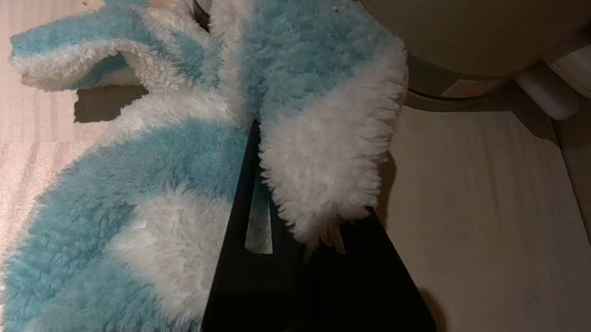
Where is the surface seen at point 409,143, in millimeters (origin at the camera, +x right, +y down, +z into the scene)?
(74, -15, 281)

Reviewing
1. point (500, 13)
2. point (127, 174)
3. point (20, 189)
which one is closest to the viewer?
point (127, 174)

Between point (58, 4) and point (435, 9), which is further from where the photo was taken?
point (58, 4)

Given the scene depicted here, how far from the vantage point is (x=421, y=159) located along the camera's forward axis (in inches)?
11.02

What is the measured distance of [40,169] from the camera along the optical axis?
0.240 meters

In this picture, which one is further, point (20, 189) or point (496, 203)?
point (496, 203)

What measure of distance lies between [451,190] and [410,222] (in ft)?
0.120

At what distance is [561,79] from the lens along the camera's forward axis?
250 mm

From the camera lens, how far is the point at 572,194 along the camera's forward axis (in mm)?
289

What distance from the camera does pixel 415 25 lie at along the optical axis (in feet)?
0.743

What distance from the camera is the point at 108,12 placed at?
0.200 meters

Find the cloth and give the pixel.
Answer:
(157, 194)

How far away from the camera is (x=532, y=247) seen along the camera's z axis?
275mm

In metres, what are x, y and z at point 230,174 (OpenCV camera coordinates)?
(-0.018, 0.002, 0.113)

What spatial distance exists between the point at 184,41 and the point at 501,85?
200 mm

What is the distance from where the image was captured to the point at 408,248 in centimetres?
26.2

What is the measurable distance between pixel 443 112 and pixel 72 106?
0.812 ft

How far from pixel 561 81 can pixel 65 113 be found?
0.991 ft
